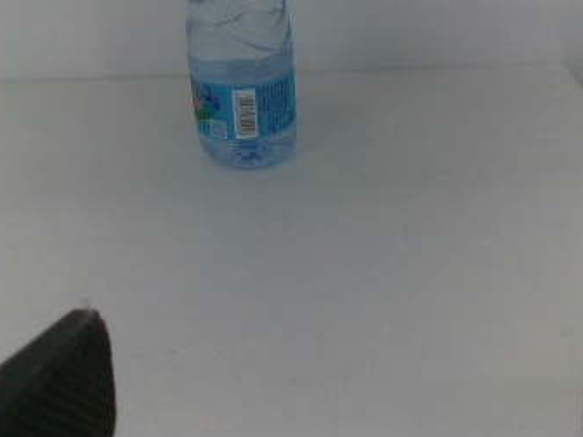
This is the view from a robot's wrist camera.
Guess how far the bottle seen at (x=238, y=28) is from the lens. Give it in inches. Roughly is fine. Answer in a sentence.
That's 18 inches.
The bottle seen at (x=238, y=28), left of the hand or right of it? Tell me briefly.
From what I can see, left.
